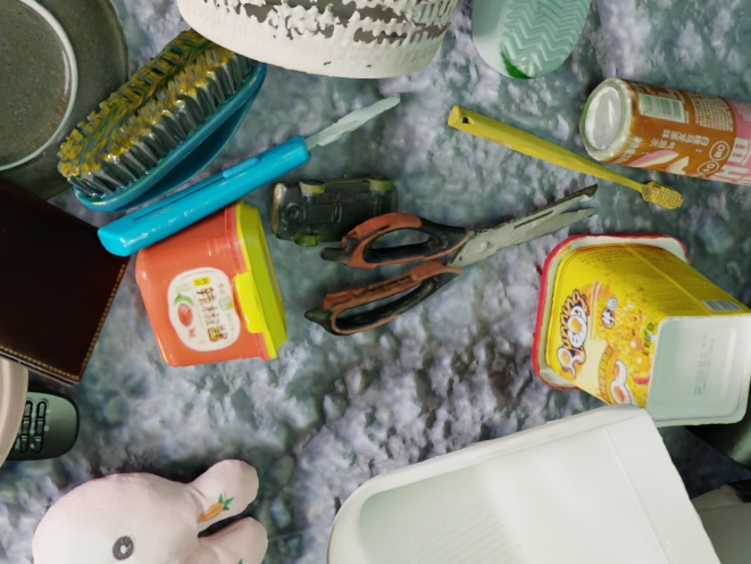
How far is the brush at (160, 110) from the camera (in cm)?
63.1
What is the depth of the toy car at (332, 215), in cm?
68.0
